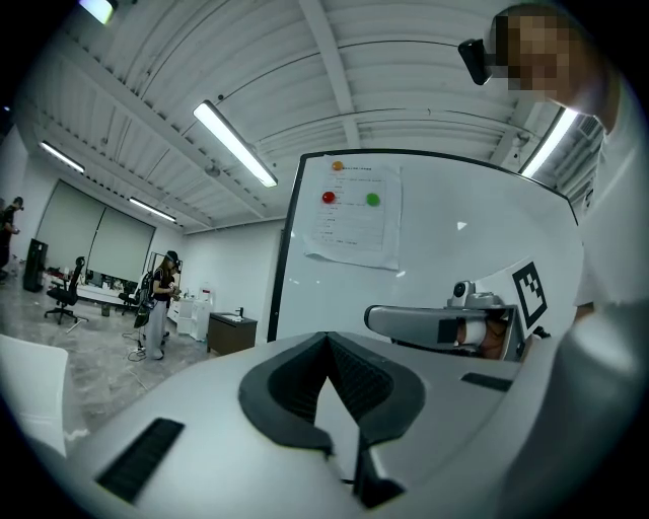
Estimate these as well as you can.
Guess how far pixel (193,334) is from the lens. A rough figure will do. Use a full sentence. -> The distance between the lens and pixel (193,334) is 2.6 metres.
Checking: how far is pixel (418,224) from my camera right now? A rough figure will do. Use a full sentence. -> Pixel (418,224) sits 0.3 metres from the camera.
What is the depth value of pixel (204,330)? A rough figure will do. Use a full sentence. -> Pixel (204,330) has a depth from the camera of 2.7 metres.
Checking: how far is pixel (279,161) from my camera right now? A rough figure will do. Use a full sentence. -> From the viewpoint of this photo, pixel (279,161) is 1.8 metres away.
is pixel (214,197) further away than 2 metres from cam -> Yes.
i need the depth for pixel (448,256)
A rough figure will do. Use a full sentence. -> In camera coordinates, pixel (448,256) has a depth of 0.3 metres.
